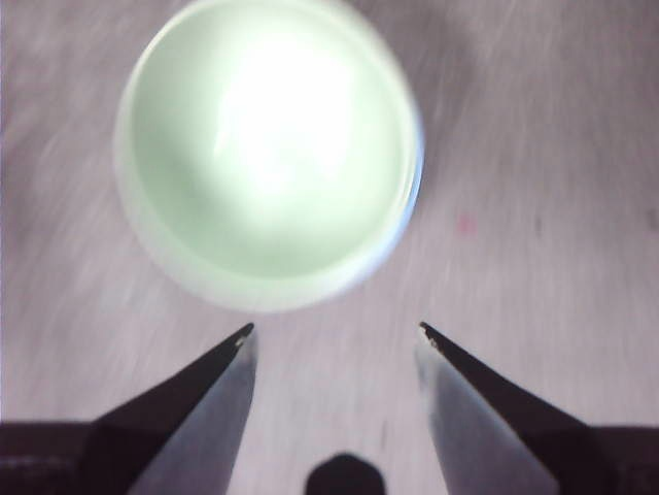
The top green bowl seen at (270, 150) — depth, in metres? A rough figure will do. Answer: 0.29
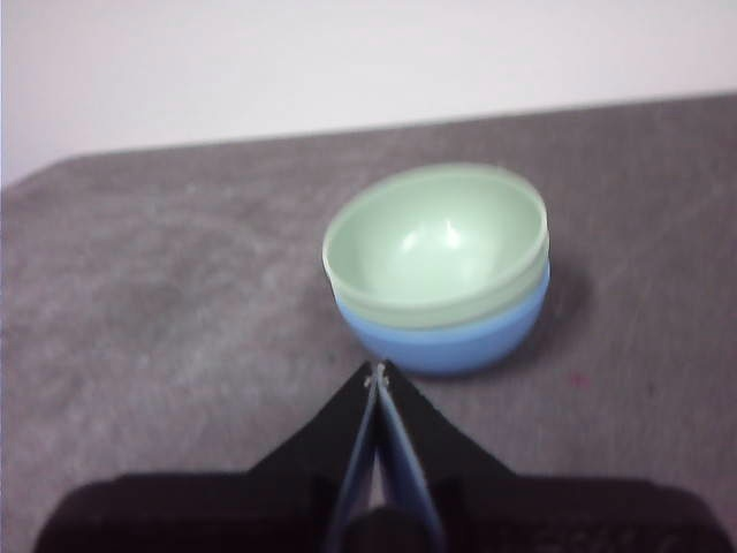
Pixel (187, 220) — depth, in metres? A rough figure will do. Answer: 0.63
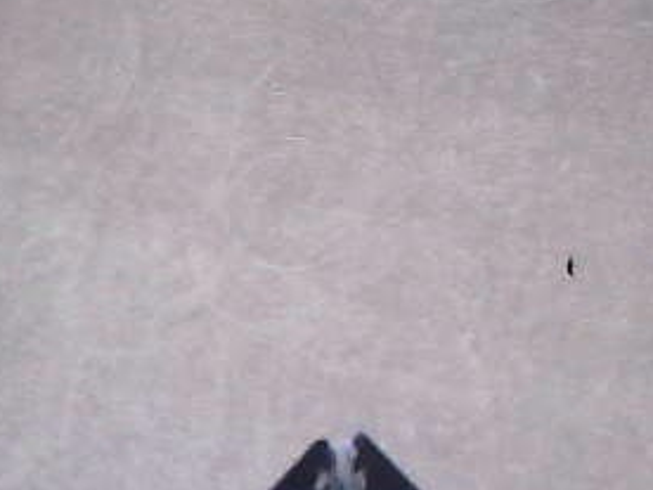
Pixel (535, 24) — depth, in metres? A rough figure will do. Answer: 0.36
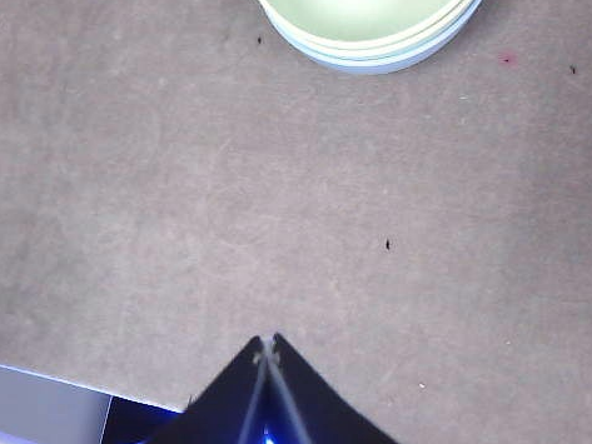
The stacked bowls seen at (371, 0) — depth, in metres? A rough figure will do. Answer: 0.37
